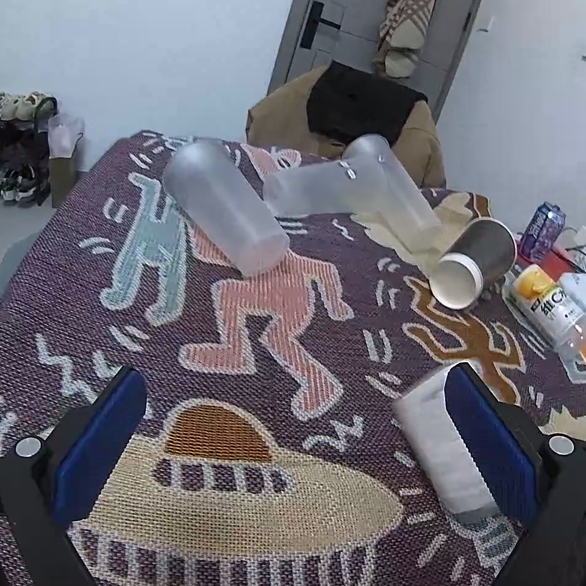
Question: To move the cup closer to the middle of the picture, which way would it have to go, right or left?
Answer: right

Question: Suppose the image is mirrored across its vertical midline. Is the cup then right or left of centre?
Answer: right

